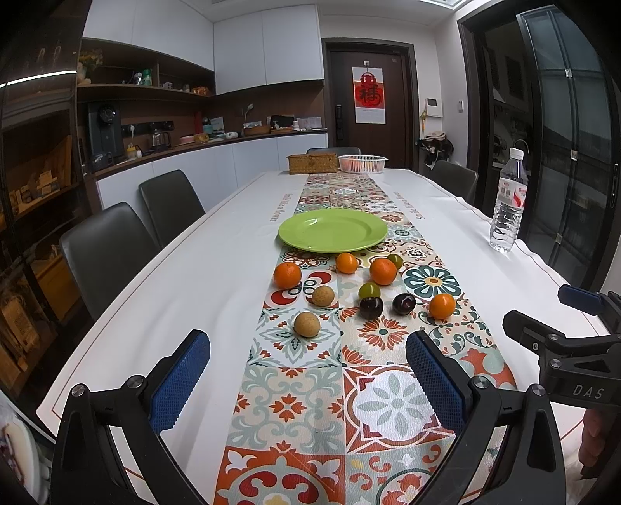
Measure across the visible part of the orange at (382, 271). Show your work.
True size: about 3.8 cm
Edge pixels: (369, 267), (395, 276)
Size in pixels = sqrt((395 - 369)^2 + (276 - 267)^2) = 28 px
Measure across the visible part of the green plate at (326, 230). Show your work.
True size: about 21.3 cm
Edge pixels: (278, 230), (387, 230)
Size in pixels = 387 - 278 = 109 px
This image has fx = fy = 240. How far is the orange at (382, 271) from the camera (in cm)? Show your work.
Distance from the camera = focal length * true size / size in pixels = 240 * 3.8 / 28 = 32.6 cm
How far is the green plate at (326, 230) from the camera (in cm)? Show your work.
Distance from the camera = focal length * true size / size in pixels = 240 * 21.3 / 109 = 46.9 cm
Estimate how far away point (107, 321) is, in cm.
27.5
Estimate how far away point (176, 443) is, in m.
0.142
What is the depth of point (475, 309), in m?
0.261
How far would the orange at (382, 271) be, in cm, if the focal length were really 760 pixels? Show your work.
Distance from the camera = focal length * true size / size in pixels = 760 * 3.8 / 28 = 103.1 cm
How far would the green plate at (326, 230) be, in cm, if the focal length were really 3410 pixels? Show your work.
Distance from the camera = focal length * true size / size in pixels = 3410 * 21.3 / 109 = 666.4 cm
